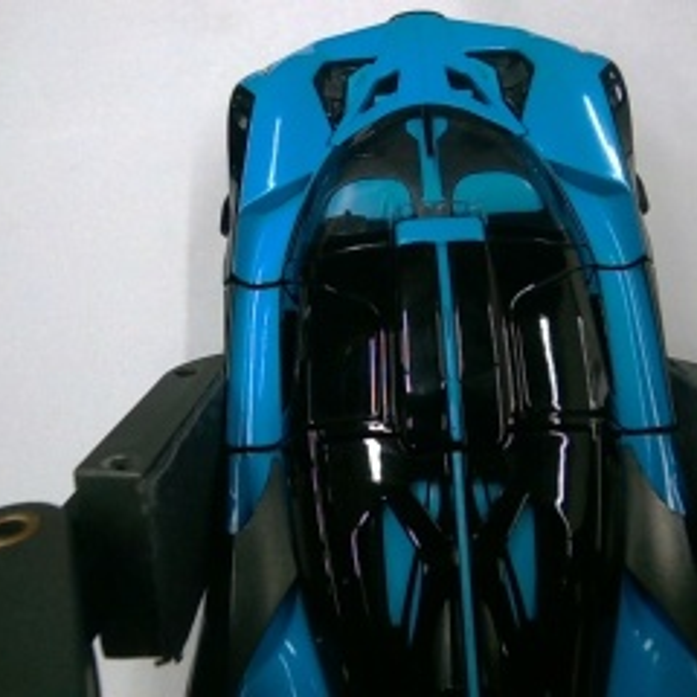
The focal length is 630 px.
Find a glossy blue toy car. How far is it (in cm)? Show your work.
Pixel: (448, 393)
Edge pixels: (227, 354), (663, 354)
Size in the image = 663 - 227 = 436 px
Real size ~ 5.5 cm
Depth = focal length * real size / size in the image = 630 * 5.5 / 436 = 7.9 cm
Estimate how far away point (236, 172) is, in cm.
8.9
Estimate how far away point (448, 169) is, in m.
0.09
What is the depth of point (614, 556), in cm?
7.1
